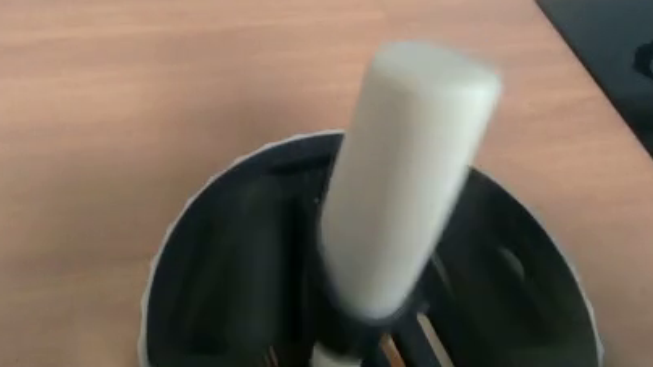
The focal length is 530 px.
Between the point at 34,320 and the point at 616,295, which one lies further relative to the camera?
the point at 616,295

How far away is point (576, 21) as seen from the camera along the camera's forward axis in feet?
2.056

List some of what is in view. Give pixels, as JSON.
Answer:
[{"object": "utensil", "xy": [411, 196]}]

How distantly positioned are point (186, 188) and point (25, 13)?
25.9cm

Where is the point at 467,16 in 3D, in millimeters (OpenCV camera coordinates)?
(161, -190, 611)

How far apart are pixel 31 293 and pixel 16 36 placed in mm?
266

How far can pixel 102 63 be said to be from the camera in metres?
0.470

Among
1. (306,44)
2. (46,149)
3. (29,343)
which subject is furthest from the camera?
(306,44)

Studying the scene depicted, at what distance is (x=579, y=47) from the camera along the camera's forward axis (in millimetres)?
593

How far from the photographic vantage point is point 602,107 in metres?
0.543

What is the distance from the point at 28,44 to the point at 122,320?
29.1 centimetres

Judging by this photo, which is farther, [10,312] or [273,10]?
[273,10]

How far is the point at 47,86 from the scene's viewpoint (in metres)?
0.443

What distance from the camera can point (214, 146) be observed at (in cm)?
43.2

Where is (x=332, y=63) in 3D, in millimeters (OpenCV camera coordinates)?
(5, -117, 518)

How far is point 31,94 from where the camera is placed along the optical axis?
0.434 m

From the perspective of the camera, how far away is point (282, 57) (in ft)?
1.681

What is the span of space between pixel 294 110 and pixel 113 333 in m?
0.244
